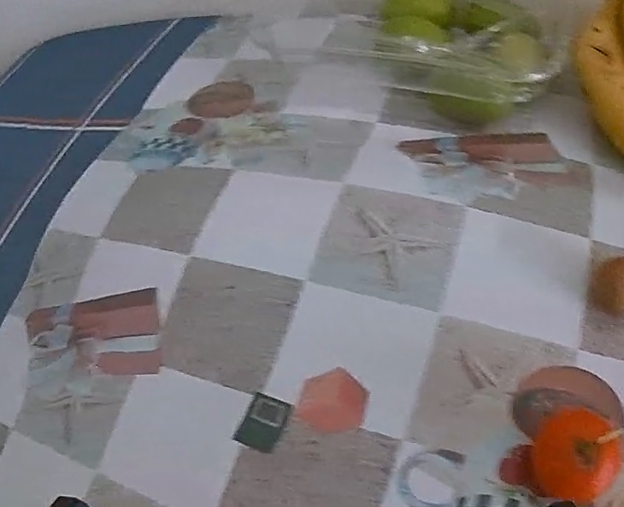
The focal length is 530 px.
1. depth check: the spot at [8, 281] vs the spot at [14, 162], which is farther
spot at [14, 162]
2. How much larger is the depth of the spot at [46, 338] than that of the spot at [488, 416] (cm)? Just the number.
6.9
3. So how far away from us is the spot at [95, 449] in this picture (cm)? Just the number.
22.9
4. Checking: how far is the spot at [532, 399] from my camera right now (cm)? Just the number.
20.5
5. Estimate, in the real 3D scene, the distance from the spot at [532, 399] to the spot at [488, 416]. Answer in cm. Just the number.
2.1
